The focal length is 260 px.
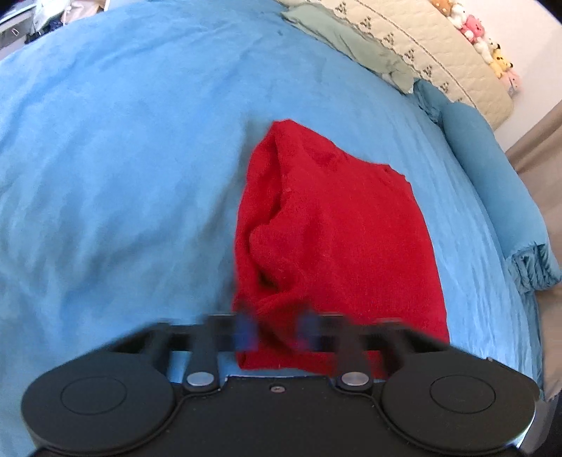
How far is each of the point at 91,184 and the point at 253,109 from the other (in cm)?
21.9

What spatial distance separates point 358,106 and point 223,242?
1.621 ft

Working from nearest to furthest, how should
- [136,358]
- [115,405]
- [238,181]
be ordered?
[115,405] < [136,358] < [238,181]

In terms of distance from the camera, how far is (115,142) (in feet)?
0.583

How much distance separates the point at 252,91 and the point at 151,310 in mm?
314

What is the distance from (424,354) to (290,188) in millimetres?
155

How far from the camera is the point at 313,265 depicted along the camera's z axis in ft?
0.554

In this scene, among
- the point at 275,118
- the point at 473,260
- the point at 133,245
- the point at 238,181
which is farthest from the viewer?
the point at 473,260

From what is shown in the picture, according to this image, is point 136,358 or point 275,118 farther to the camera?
point 275,118

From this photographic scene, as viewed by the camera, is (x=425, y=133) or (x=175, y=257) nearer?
(x=175, y=257)

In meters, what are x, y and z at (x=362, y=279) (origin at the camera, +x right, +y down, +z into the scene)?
(0.062, 0.029, 0.186)

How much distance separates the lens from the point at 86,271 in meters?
0.125

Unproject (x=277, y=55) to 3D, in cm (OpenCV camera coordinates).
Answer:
(-0.3, -39.4, 45.6)

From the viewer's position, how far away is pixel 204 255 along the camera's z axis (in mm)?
174

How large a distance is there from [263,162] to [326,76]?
45.8cm

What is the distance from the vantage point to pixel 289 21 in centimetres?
75.0

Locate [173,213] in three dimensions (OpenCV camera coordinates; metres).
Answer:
(-0.076, -0.019, 0.178)

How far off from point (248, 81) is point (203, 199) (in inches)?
9.57

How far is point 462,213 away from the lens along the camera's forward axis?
20.91 inches

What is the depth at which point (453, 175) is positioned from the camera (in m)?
0.659

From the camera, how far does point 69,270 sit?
0.386ft

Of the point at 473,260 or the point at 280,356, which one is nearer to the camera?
the point at 280,356

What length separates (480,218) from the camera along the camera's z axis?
0.610 metres
